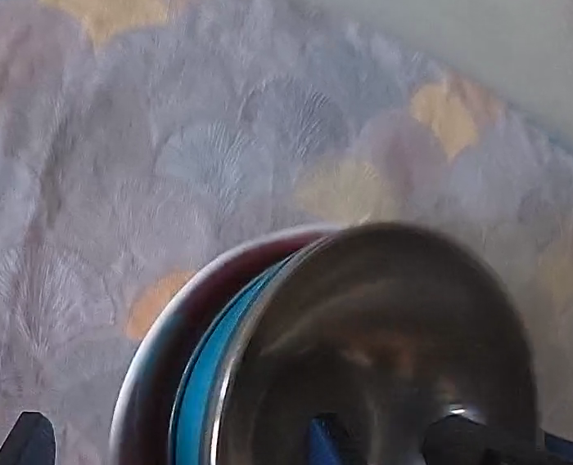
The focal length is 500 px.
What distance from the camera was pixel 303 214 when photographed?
22.3 cm

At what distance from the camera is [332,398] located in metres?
0.149

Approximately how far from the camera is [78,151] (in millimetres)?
179

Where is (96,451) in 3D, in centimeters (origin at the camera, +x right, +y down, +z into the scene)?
(-6.9, 8.2, 16.6)

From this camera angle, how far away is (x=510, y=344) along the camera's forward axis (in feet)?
0.503

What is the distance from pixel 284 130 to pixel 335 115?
3.1 centimetres

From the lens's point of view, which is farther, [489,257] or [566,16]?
[566,16]

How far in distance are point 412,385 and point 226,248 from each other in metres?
0.092

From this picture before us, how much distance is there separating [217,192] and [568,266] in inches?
10.68

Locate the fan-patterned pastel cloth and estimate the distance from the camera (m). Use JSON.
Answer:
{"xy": [180, 140], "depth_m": 0.201}

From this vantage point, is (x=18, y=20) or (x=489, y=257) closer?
(x=18, y=20)

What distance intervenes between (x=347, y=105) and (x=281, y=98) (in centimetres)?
3.7

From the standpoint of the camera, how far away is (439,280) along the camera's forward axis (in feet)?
0.485

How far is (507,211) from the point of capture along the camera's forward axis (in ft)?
0.971

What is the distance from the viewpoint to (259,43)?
0.740 feet

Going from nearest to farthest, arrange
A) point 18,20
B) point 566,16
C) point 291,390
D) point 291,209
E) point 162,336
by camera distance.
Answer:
1. point 162,336
2. point 291,390
3. point 18,20
4. point 291,209
5. point 566,16

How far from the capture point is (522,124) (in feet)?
1.038

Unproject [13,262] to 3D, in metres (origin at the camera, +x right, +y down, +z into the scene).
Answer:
(-0.097, 0.009, 0.161)
